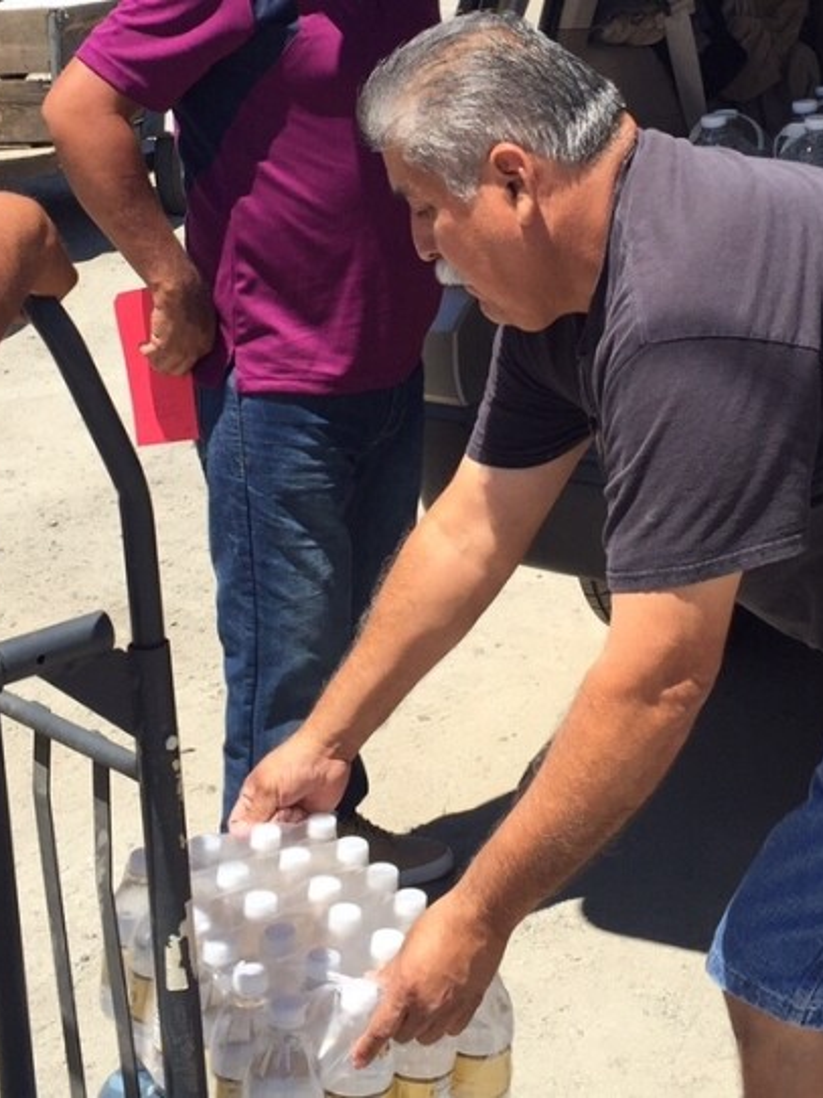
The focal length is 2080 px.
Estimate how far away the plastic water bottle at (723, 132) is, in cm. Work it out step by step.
Edge pixels: (691, 135), (765, 150)
Actual span ≈ 17.5 cm
Span in the image = sqrt((765 - 691)^2 + (150 - 135)^2) = 76 px
Distance = focal length * actual span / span in the image = 2080 * 17.5 / 76 = 478.9 cm
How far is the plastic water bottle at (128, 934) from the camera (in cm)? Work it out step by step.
Edge pixels: (135, 847), (134, 1021)
Actual span ≈ 22.2 cm
Span in the image = sqrt((135 - 134)^2 + (1021 - 847)^2) = 174 px
Distance = focal length * actual span / span in the image = 2080 * 22.2 / 174 = 265.4 cm
